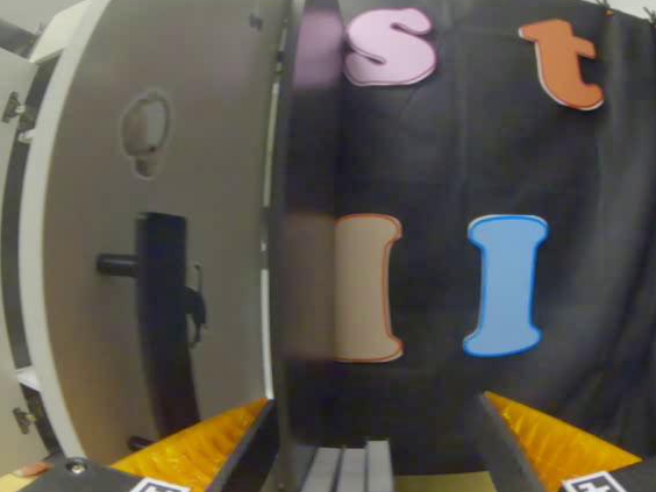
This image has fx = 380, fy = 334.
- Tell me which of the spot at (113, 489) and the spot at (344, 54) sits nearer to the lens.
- The spot at (113, 489) is nearer the lens.
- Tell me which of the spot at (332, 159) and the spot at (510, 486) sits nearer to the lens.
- The spot at (510, 486) is nearer the lens.
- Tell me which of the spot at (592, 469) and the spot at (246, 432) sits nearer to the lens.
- The spot at (592, 469) is nearer the lens.
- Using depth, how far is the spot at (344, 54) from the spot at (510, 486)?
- About 78.2 centimeters apart.
